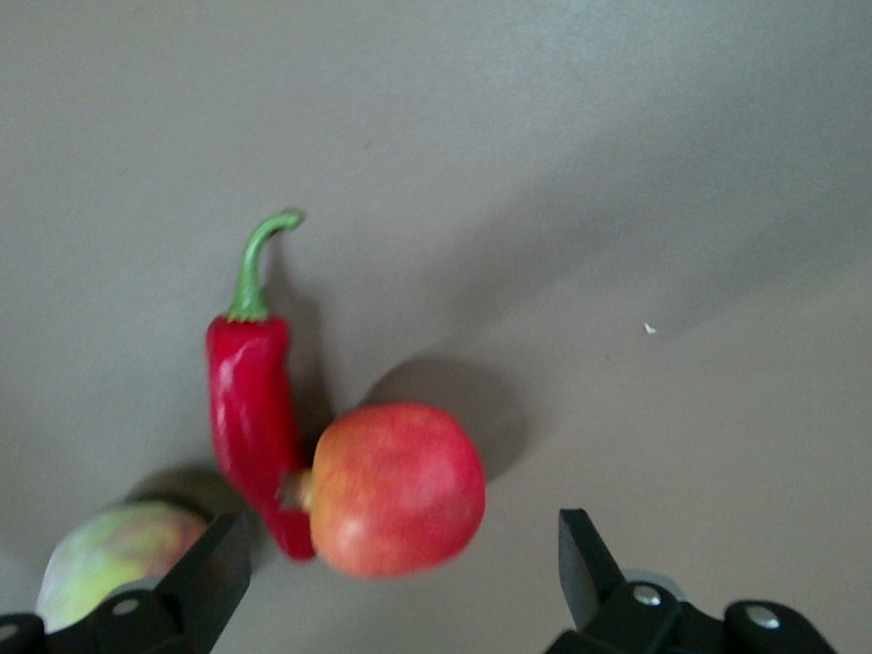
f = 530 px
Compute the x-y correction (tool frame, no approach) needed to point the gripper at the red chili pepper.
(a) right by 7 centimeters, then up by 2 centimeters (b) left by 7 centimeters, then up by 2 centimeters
b
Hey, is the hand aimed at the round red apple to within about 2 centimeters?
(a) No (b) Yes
b
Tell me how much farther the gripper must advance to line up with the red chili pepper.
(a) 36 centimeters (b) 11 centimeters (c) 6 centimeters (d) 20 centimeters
c
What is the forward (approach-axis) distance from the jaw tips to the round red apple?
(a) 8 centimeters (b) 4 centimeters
b
